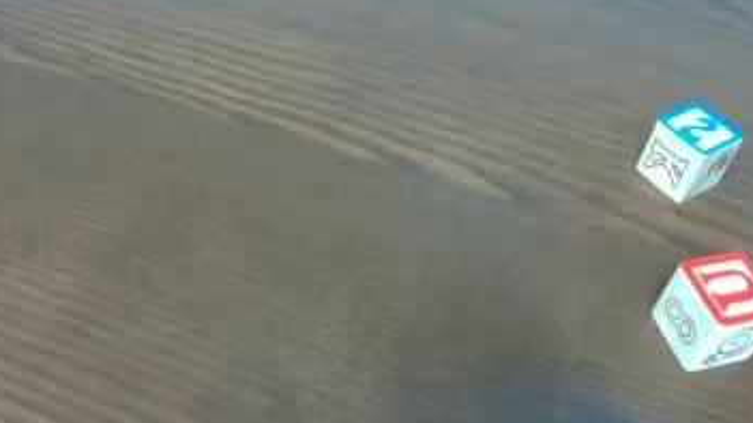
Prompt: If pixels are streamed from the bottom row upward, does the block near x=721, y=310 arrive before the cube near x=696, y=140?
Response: yes

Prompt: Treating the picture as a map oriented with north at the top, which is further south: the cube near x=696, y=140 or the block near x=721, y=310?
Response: the block

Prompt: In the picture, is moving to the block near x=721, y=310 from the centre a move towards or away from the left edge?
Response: away from

